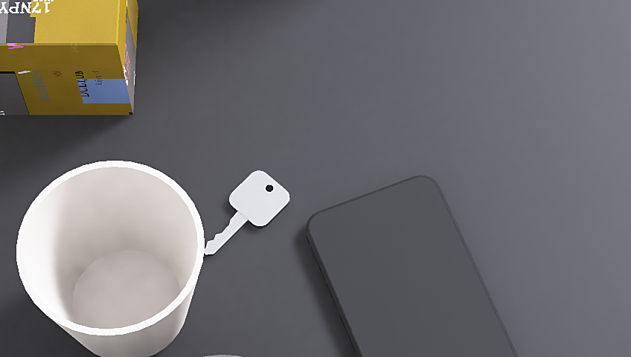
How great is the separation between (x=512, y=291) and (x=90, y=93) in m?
0.232

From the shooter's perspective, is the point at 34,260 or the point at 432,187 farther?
the point at 432,187

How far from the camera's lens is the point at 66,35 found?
85.8cm

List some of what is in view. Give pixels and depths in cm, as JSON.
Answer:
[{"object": "cup", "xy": [113, 256], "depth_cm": 89.1}]

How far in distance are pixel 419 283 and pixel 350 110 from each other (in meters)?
0.104

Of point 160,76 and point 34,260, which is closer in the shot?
point 34,260

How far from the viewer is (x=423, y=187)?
901 mm

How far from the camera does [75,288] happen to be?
885mm

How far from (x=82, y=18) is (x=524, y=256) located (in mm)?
247

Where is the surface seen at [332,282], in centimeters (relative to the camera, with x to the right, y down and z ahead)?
(0.9, 5.1, 88.1)

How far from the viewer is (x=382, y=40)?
0.944 m

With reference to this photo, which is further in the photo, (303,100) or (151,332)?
(303,100)

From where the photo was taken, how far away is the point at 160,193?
33.04 inches

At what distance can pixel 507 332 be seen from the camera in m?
0.872

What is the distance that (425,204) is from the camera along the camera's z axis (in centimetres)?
89.7

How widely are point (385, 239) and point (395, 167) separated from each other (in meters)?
0.044

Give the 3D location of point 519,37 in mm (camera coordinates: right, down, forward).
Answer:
(107, -74, 944)

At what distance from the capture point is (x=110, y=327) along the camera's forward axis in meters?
0.877
